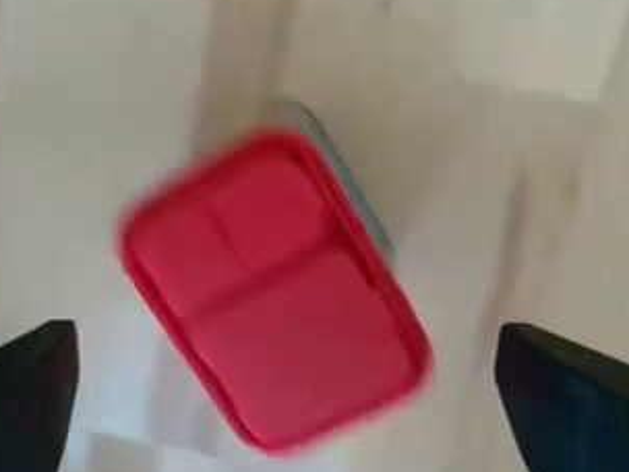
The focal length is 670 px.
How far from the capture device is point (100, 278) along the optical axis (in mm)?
224

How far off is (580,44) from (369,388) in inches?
4.89

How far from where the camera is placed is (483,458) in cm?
23.9

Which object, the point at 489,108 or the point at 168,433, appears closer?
the point at 489,108

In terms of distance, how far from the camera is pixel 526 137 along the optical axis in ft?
0.69

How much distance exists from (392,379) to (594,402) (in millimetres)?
59

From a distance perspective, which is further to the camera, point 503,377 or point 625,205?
point 625,205

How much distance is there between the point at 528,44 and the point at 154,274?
0.13 meters

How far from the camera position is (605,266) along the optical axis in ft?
0.73

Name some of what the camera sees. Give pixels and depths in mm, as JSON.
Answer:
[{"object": "red-topped grater", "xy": [276, 290], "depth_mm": 138}]

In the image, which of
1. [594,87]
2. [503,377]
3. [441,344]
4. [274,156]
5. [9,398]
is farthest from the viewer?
[441,344]

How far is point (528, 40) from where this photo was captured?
204 millimetres

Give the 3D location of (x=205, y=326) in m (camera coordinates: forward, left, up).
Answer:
(0.139, 0.023, -0.019)

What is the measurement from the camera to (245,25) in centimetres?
20.2

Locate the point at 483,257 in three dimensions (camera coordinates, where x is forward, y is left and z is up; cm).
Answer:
(22.1, -5.2, -0.7)

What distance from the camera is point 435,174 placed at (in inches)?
8.43

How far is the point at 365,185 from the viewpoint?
0.21 meters

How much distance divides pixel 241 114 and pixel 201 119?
13mm
